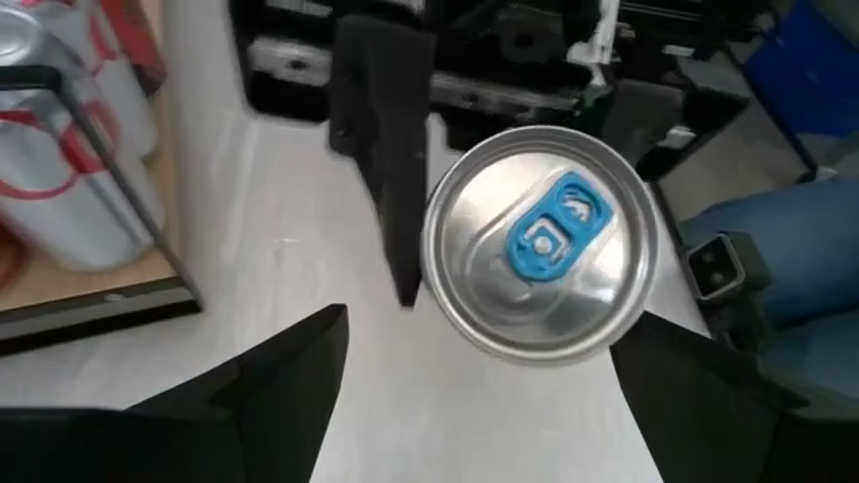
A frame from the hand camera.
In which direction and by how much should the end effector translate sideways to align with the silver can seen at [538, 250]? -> right 1.3 cm
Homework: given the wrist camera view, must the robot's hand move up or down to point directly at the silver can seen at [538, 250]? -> up
